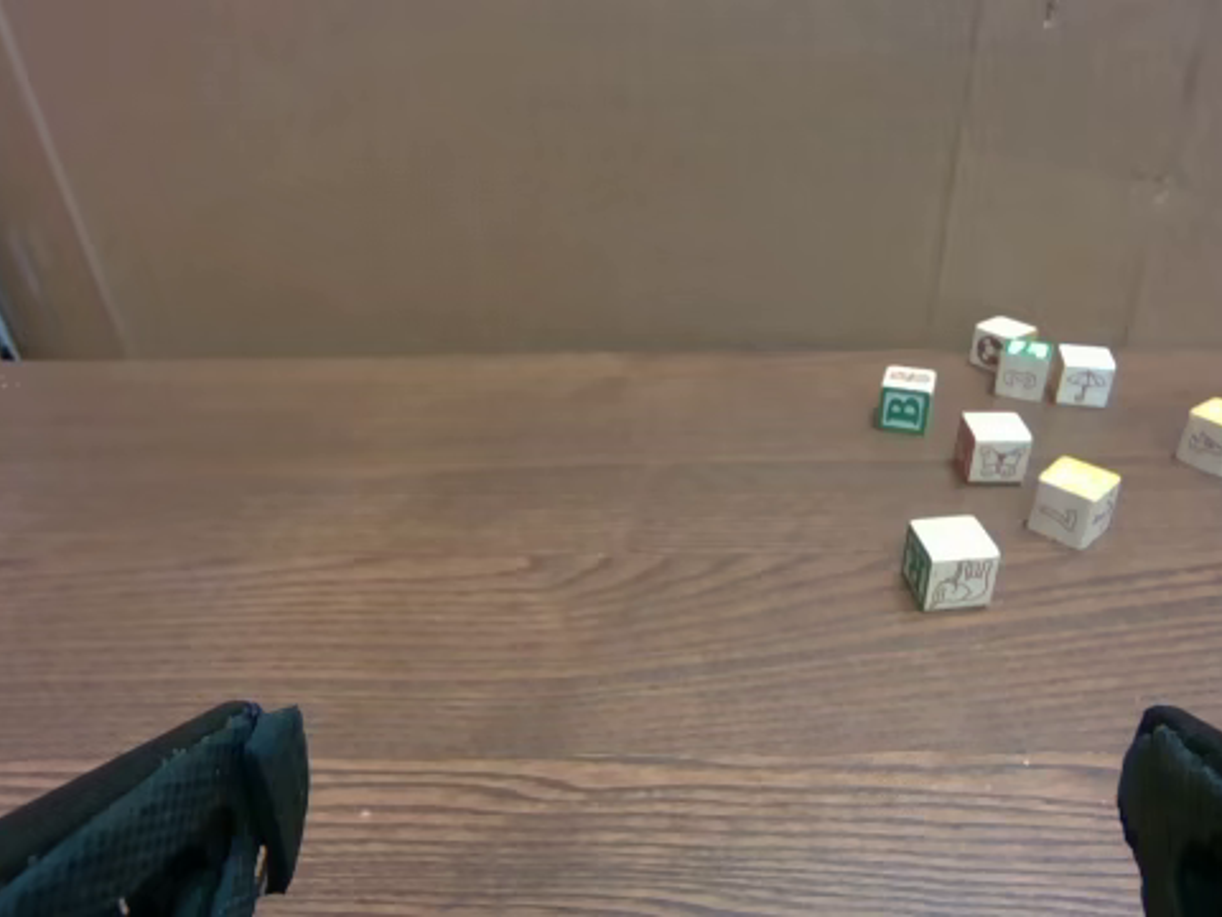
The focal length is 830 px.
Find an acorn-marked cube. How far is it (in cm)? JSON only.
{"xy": [1078, 487], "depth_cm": 39.3}
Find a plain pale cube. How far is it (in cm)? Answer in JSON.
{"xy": [953, 559], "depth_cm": 34.9}
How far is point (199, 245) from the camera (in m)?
0.63
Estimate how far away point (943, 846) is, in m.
0.27
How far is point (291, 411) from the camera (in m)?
0.55
